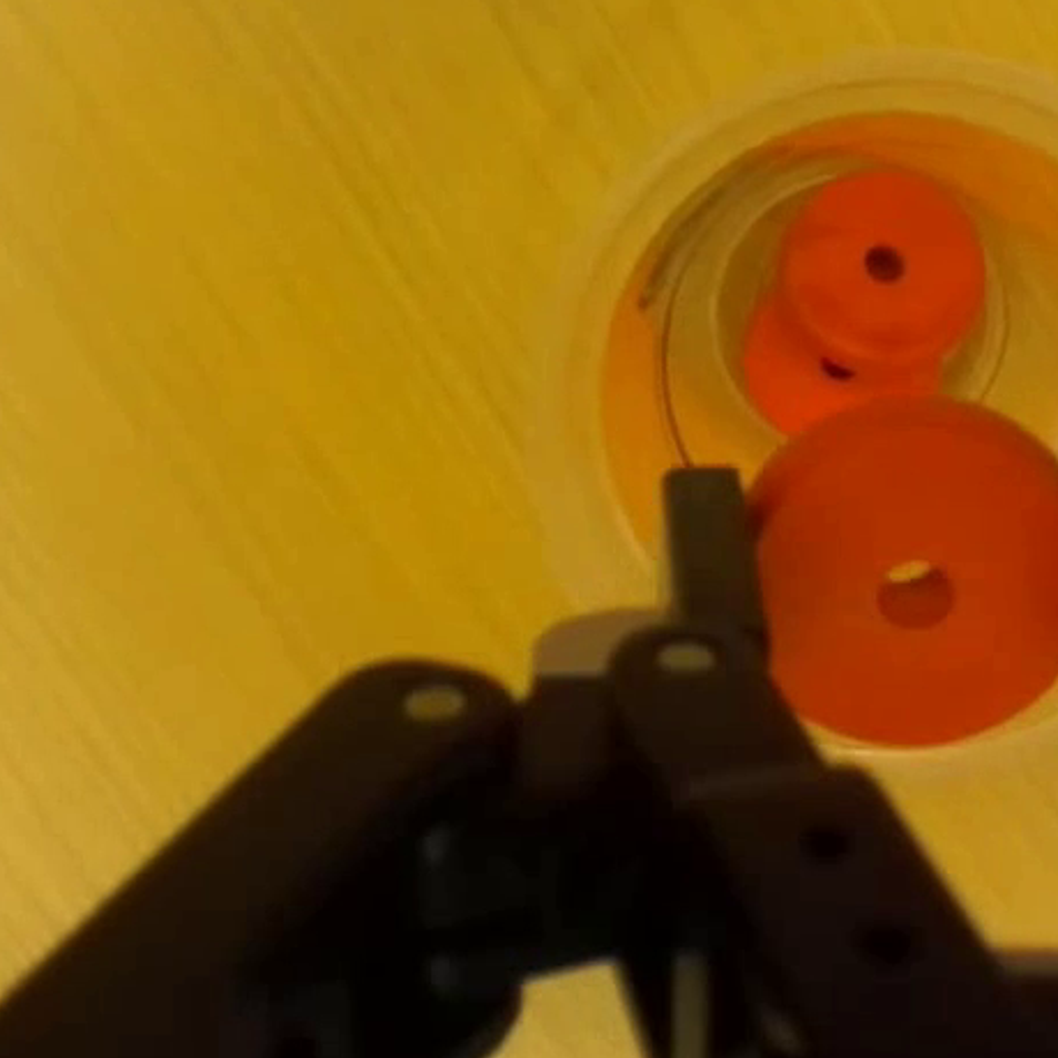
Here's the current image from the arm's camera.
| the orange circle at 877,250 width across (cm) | 3.6 |
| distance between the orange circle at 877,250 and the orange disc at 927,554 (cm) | 13.9 |
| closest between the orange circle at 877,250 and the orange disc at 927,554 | orange disc |
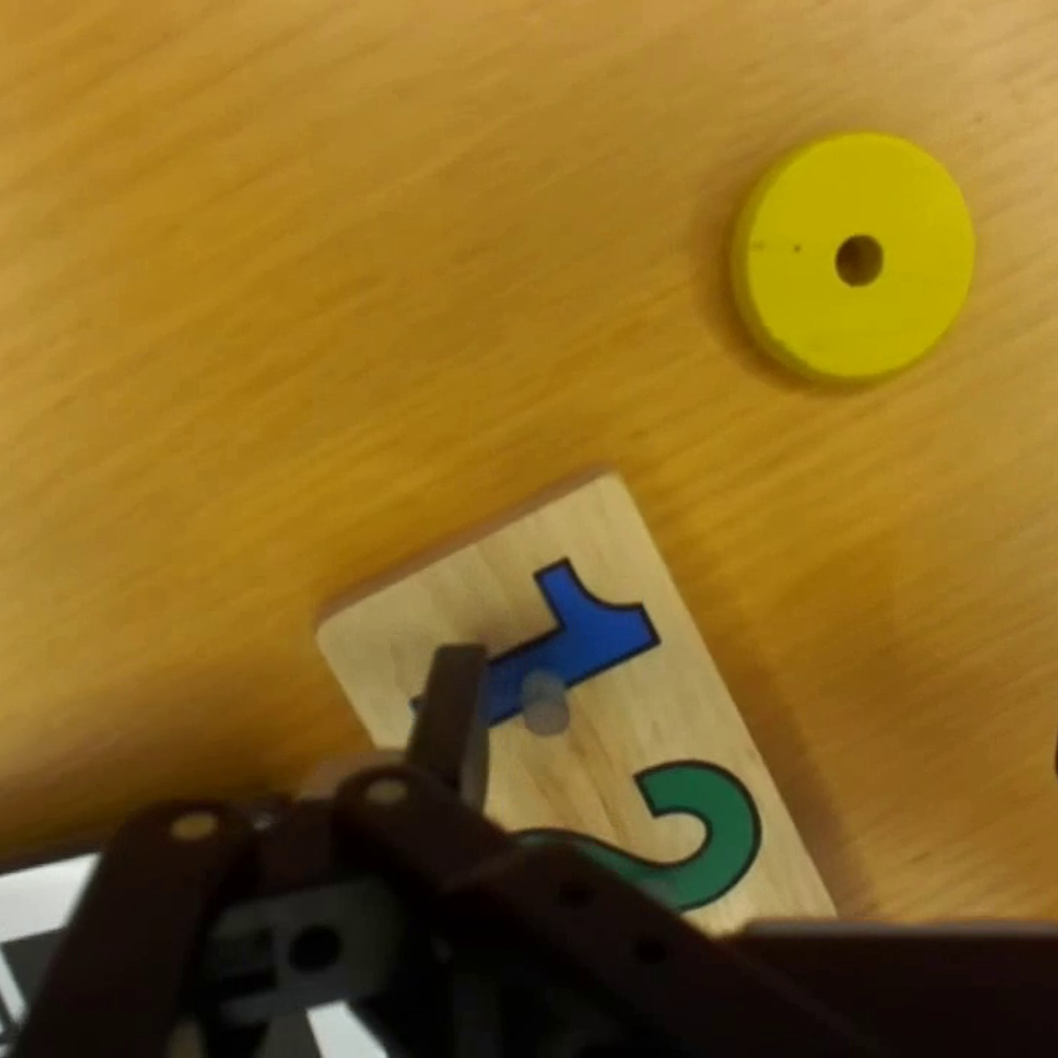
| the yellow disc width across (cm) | 3.7 |
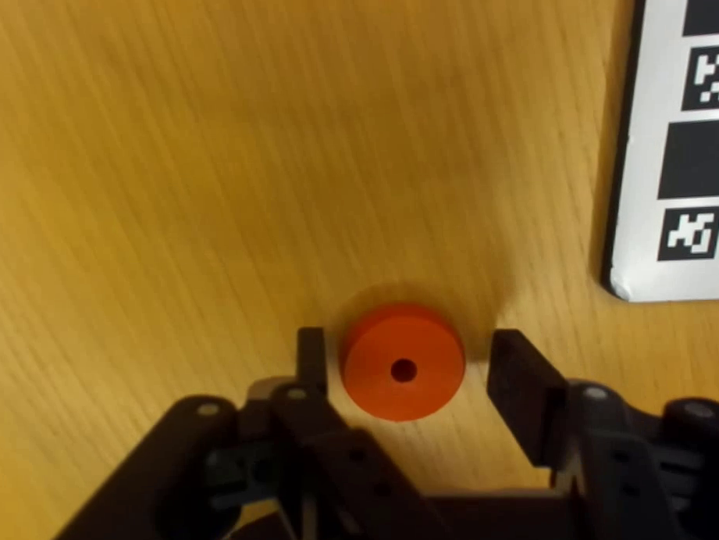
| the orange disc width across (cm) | 3.6 |
